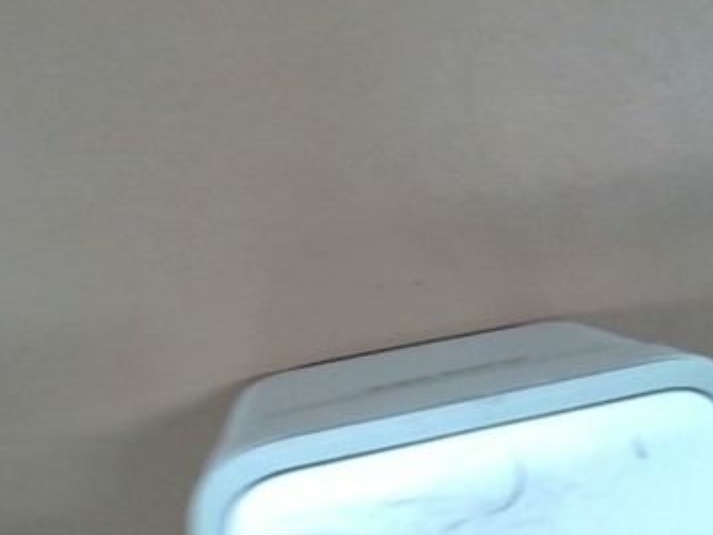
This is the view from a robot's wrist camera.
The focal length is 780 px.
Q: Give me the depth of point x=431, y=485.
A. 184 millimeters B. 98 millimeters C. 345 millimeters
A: A
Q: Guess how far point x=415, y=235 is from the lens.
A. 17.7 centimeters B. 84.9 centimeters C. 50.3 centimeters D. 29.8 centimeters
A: D
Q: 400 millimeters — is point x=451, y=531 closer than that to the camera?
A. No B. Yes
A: B
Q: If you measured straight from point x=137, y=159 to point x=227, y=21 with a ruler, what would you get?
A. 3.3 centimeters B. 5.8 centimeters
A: B
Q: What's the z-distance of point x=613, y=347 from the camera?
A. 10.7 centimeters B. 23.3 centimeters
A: B
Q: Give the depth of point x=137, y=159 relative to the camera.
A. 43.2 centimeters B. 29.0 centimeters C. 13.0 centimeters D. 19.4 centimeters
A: B
